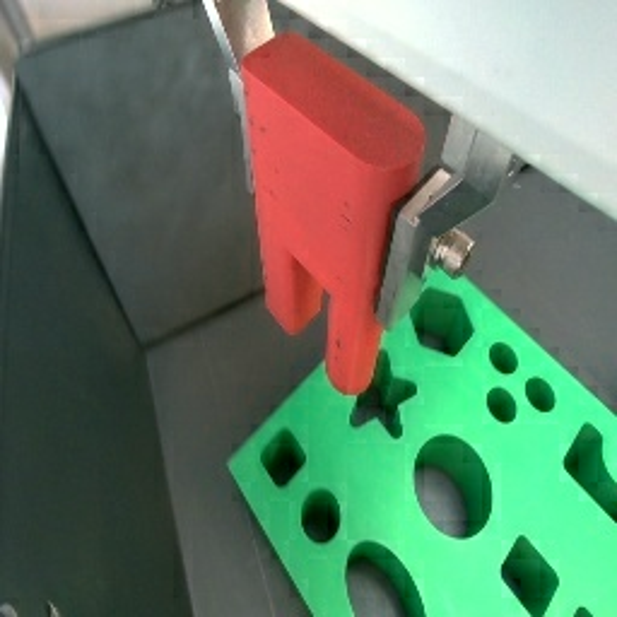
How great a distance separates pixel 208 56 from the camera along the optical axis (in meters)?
0.342

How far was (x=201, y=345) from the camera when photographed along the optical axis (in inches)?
14.48

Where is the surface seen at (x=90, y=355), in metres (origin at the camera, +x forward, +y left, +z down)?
(0.280, 0.158, 0.025)

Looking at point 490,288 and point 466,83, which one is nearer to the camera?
point 466,83

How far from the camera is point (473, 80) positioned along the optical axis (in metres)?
0.070

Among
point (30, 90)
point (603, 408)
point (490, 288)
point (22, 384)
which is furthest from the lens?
point (490, 288)

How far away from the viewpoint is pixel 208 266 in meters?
0.372

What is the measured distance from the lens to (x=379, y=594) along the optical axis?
0.882 feet

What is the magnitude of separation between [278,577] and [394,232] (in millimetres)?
237

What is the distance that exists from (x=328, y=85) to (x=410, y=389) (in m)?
0.217

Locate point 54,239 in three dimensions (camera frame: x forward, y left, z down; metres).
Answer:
(0.289, 0.191, -0.041)

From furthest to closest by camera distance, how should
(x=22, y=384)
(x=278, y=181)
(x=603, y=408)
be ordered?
(x=603, y=408) > (x=22, y=384) > (x=278, y=181)

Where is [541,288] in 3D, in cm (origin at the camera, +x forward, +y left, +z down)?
(38.7, -24.8, -1.8)

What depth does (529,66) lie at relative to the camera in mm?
63

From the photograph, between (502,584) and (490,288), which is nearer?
(502,584)

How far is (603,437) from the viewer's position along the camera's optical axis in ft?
0.872

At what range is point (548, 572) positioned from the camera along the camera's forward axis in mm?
235

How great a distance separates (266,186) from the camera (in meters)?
0.141

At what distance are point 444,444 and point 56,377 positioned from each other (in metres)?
0.269

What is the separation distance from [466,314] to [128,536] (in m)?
0.284

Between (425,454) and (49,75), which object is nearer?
(425,454)

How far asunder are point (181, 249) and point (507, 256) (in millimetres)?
341

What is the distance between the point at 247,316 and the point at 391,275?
278mm
